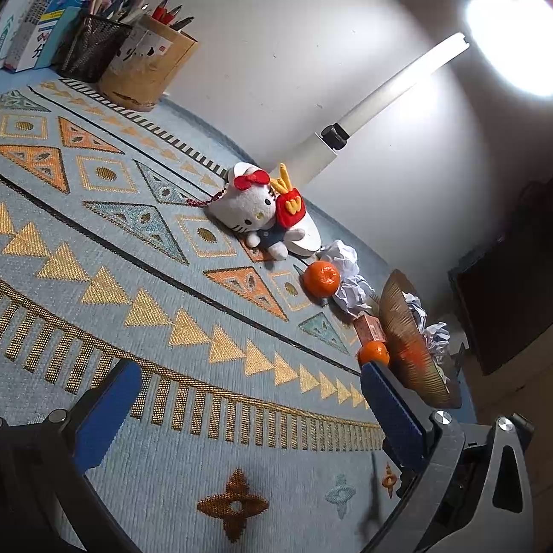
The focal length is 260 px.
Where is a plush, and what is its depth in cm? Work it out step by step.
Position in the image: (260, 207)
Edges: (241, 233), (289, 178)
Size in pixels = √((289 − 241)² + (233 − 178)²) = 73 px
Physical size ≈ 6.9 cm
Depth = focal length × physical size / size in pixels = 260 × 6.9 / 73 = 24.6 cm
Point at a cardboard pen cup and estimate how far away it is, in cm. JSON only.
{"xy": [146, 83], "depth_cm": 23.3}
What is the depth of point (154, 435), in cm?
10.1
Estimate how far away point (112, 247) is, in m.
0.14
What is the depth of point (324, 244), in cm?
42.8
